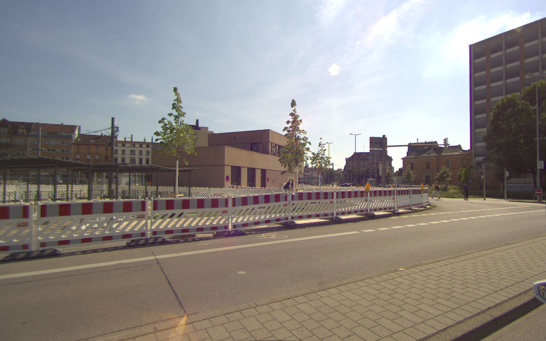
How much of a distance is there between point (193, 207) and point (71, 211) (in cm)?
272

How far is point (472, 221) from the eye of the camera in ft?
31.9

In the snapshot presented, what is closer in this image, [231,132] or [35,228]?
[35,228]

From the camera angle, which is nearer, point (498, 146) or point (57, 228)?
point (57, 228)

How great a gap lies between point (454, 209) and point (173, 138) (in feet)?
46.7

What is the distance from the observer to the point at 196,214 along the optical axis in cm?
1283

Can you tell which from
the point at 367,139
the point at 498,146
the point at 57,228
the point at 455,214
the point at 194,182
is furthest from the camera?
the point at 498,146

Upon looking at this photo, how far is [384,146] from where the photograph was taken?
28.6m

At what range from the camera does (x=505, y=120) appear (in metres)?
45.2

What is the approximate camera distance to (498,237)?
6.86 metres

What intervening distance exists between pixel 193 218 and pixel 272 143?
24.9m

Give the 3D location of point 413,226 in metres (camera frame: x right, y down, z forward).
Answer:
(4.27, 1.61, 8.62)

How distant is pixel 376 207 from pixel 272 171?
22.7 m

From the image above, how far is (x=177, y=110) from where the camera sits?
13.5 meters

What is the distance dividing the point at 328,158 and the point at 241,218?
19.8m

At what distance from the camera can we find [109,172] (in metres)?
25.2

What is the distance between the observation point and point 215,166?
83.5 ft

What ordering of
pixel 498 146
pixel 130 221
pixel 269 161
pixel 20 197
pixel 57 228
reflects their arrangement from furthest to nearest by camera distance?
pixel 498 146
pixel 269 161
pixel 20 197
pixel 130 221
pixel 57 228

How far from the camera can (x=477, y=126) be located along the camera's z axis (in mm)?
74288

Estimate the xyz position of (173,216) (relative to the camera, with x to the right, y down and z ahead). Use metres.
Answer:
(-4.17, 1.76, 11.54)

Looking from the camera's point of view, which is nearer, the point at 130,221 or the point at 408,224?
the point at 408,224

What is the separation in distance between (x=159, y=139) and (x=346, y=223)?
9334 mm

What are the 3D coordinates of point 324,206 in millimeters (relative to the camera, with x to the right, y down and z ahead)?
(2766, 1852, 15803)
